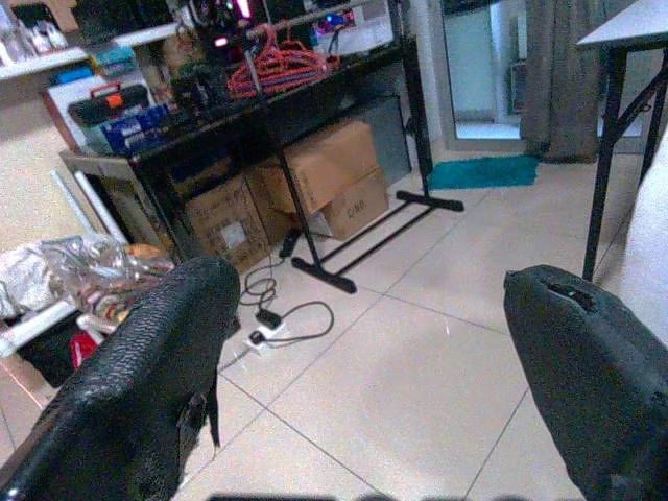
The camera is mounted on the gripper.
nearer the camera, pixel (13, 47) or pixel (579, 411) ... Pixel (579, 411)
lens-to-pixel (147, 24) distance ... 1.49 m
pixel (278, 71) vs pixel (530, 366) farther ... Pixel (278, 71)
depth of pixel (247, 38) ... 1.20 m
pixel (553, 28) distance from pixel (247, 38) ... 1.11 m
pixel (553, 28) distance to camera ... 1.54 m
